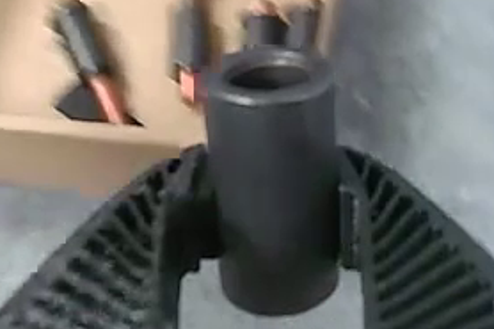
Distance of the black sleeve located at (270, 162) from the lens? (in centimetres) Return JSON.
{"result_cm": 12.0}
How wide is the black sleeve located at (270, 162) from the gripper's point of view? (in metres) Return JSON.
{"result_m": 0.020}
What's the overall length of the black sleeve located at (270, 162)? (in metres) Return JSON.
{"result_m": 0.044}
